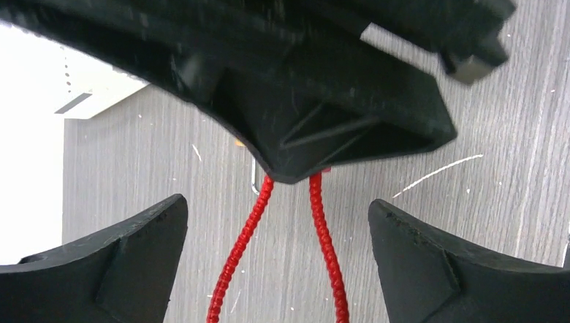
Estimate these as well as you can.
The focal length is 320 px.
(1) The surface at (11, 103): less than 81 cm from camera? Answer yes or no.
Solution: Yes
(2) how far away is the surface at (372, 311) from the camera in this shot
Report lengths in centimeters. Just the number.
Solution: 30.4
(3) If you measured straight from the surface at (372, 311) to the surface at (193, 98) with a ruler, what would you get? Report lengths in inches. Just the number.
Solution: 11.9
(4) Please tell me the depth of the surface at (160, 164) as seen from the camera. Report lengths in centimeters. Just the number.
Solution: 44.0
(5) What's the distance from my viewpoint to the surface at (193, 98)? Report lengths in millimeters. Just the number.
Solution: 68
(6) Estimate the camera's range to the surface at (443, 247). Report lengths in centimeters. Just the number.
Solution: 8.5
